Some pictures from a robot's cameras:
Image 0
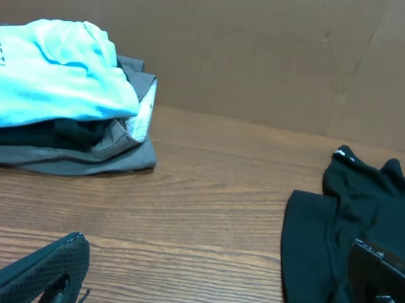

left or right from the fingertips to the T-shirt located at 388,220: Right.
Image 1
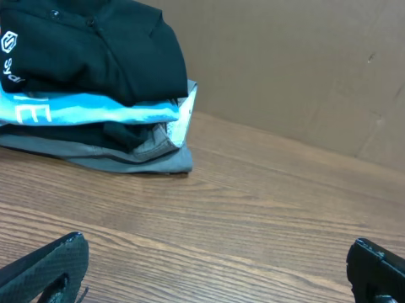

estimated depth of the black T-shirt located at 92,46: 12.0 inches.
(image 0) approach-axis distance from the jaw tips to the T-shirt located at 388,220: 10.5 inches.
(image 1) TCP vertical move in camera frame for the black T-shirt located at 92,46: Up.
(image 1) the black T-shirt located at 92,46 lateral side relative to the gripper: Left.
